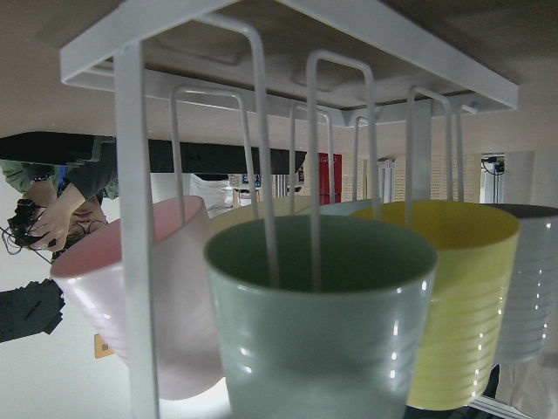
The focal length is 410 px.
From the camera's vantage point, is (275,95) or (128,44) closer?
(128,44)

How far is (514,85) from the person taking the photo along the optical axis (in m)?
0.24

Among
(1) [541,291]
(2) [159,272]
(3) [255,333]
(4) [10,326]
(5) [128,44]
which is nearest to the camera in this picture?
(3) [255,333]

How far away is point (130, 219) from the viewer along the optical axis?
14.1cm

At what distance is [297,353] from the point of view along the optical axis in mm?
104

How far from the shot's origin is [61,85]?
0.805 ft

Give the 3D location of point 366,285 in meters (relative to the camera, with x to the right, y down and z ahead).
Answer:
(0.034, 0.029, 0.159)

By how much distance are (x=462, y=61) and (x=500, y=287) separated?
0.10m

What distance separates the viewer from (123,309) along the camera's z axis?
16.5cm

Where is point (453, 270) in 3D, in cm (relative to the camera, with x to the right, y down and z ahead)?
(6.5, 2.2, 15.1)

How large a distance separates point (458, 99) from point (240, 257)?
0.20 meters

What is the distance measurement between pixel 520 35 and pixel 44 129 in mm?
453

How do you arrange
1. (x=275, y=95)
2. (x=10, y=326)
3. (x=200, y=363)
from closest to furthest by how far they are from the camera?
(x=200, y=363), (x=275, y=95), (x=10, y=326)

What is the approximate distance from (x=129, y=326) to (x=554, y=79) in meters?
0.26

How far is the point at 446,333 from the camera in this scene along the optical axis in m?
0.16

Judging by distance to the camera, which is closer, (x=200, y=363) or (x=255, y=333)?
(x=255, y=333)

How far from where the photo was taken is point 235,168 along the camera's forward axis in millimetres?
688

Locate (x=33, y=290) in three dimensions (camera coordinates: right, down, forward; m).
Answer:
(-0.637, 0.203, 1.047)

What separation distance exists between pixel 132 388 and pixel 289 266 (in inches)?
2.88

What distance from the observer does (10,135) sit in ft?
1.55

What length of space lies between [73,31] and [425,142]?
0.750ft

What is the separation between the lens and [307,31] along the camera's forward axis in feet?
0.53

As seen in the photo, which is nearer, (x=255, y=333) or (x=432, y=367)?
(x=255, y=333)
